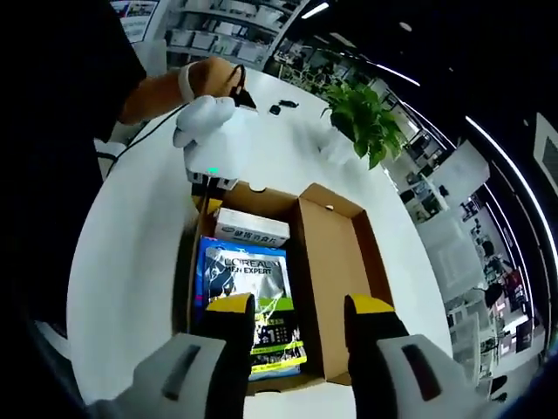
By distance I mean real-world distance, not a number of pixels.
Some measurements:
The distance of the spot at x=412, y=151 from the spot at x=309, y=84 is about 380.6 centimetres.
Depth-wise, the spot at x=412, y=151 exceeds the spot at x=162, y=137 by 432.6 centimetres.
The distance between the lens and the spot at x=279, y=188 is 45.7 centimetres.
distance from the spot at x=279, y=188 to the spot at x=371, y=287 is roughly 31.2 centimetres
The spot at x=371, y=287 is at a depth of 30.3 centimetres.
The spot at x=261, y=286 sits 22.5 centimetres from the camera.
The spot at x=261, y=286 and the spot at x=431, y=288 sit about 74.7 centimetres from each other.
